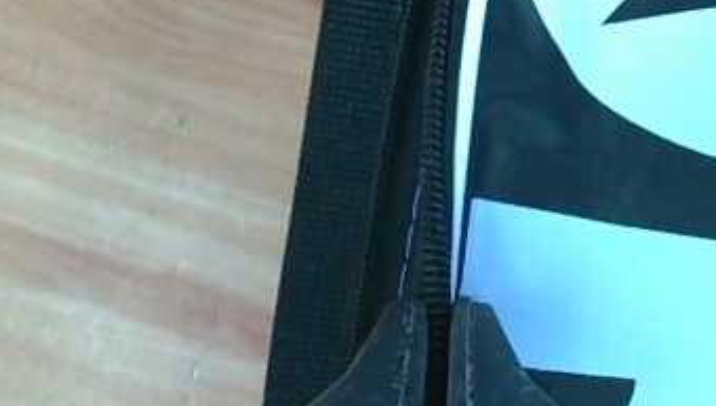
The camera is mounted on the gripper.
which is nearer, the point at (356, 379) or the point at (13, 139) the point at (356, 379)
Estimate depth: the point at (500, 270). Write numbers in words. eighteen centimetres
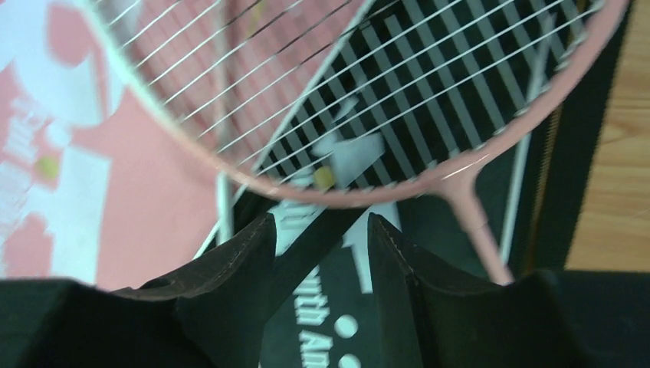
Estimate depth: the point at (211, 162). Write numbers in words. fifteen centimetres
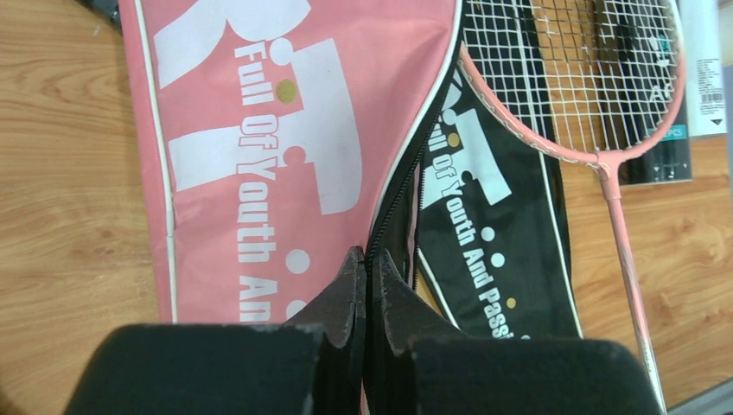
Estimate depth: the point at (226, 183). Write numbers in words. twenty centimetres
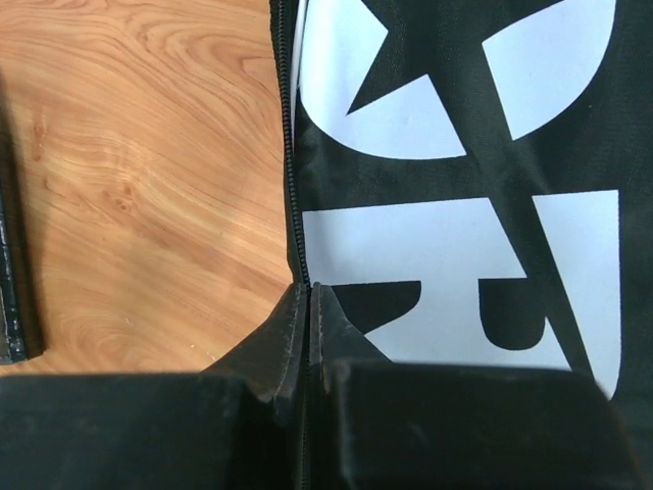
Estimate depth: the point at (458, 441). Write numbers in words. three centimetres
